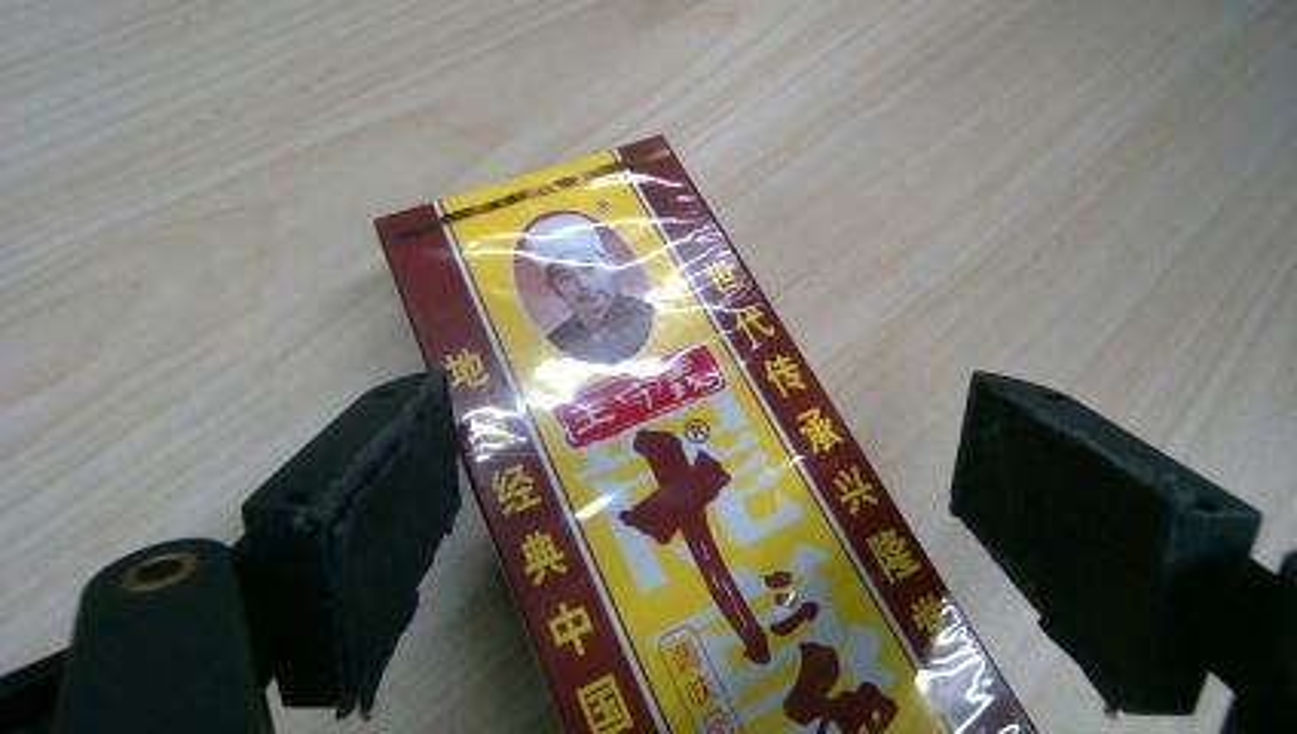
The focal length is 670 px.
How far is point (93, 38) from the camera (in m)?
0.165
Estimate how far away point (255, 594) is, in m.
0.063
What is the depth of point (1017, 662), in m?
0.120
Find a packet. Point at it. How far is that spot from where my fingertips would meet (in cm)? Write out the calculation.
Where the fingertips would meet: pixel (705, 411), depth ≈ 11.4 cm
Packet: pixel (732, 594), depth ≈ 9.6 cm
Forward = object depth - fingertip depth = 9.6 - 11.4 = -1.8 cm
Right of the fingertips ≈ 0.3 cm
Down from the fingertips ≈ 2.5 cm
Straight-line distance = sqrt(forward^2 + right^2 + down^2) = sqrt((-1.8)^2 + 0.3^2 + 2.5^2) = 3.1 cm
